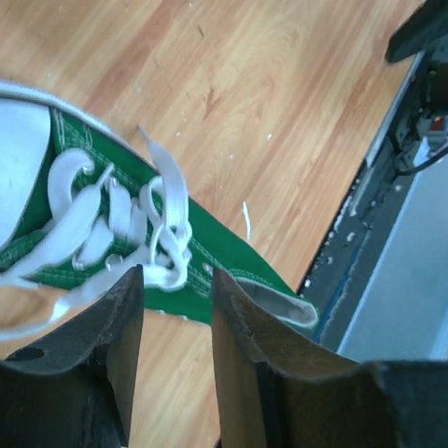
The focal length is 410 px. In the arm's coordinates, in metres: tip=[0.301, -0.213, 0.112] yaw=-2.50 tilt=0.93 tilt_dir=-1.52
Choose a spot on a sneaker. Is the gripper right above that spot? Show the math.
Sneaker: at (7, 181)
Going straight down, the gripper lands at: (108, 249)
Offset right in the image ≈ -0.043 m
Offset up in the image ≈ 0.032 m
Image right, in the arm's axes = (cos(yaw), sin(yaw)) = (cos(-2.50), sin(-2.50)) = (-0.801, -0.598)
Image up, in the arm's axes = (-sin(yaw), cos(yaw)) = (0.598, -0.801)
Move = offset right × image right + offset up × image up = -0.043 × (-0.801, -0.598) + 0.032 × (0.598, -0.801) = (0.054, 0.000) m
Target = tip + move = (0.301, -0.213) + (0.054, 0.000) = (0.355, -0.213) m
Distance to move = √(0.054² + 0.000²) = 0.054 m
Lined up (within 0.02 m)? 0.054 ≥ 0.02, so no
